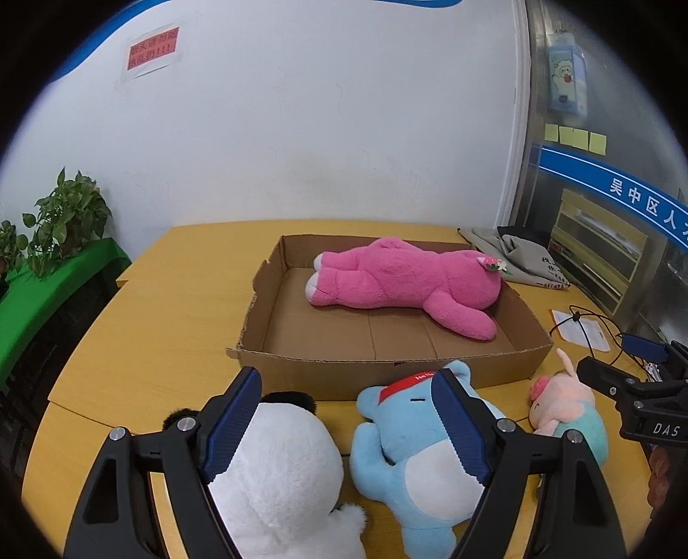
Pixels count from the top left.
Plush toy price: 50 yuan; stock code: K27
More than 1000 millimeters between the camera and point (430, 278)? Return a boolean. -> false
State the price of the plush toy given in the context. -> The plush toy costs 50 yuan.
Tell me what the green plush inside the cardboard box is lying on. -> The plush in the box is pink, not green, and it is lying on the bottom of the box.
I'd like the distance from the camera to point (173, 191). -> Roughly 757 millimeters.
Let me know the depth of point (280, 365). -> I'd say 269 millimeters.
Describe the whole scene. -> A pink plush toy lies in an open, shallow cardboard box on a yellow table. In front of the box are a white plush with black ears, a light blue plush and a smaller pink and teal one, with dark gripper fingers in the foreground. Behind the table is a white wall with a red sign, and green plants stand on a green-covered surface to the left.
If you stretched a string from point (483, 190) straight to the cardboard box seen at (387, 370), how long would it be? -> Approximately 918 millimeters.
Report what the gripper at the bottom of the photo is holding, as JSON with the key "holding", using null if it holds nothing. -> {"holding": null}
